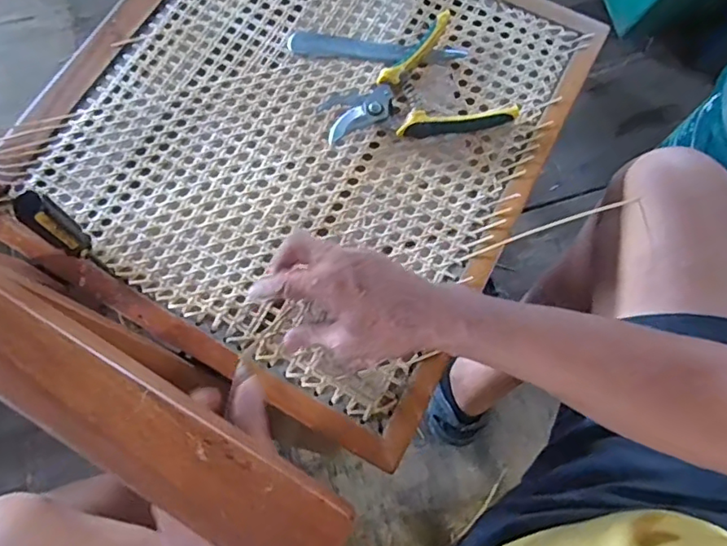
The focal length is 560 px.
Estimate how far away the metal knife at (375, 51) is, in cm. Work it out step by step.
Opposite edges: (285, 43), (459, 58)
Actual span across the view ~ 18.7 cm
Span in pixels = sqrt((459 - 285)**2 + (58 - 43)**2) = 175 px
Depth = focal length * actual span / span in pixels = 560 * 18.7 / 175 = 59.8 cm
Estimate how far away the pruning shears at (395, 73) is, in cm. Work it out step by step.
Opposite edges: (328, 143), (519, 109)
Actual span across the view ~ 19.8 cm
Span in pixels = sqrt((519 - 328)**2 + (143 - 109)**2) = 194 px
Depth = focal length * actual span / span in pixels = 560 * 19.8 / 194 = 57.2 cm
